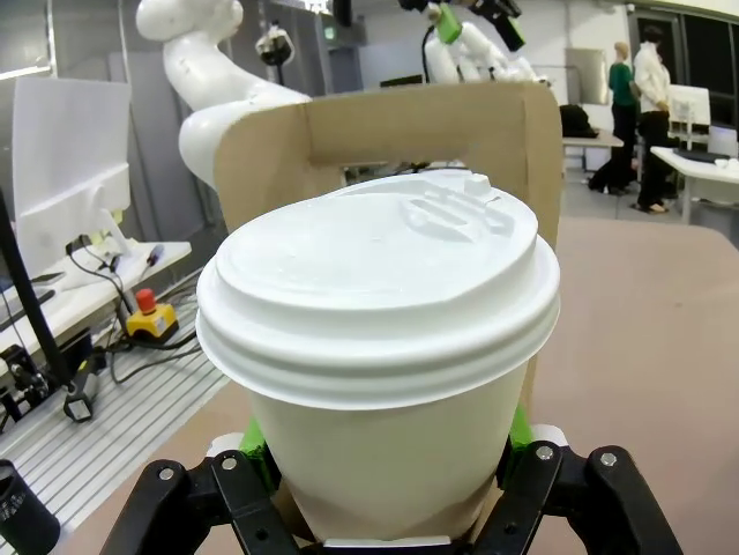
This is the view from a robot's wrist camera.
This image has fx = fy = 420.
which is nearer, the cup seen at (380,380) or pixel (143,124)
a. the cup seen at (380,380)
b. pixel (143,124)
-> a
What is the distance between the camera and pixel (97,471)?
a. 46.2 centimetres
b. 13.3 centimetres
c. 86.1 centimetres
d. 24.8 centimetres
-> a
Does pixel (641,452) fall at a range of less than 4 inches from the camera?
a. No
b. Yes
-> a
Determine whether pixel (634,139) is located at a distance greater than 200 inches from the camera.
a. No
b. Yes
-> a
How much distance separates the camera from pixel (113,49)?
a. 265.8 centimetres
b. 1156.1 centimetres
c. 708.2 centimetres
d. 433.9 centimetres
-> a
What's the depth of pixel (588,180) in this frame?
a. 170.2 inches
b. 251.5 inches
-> a
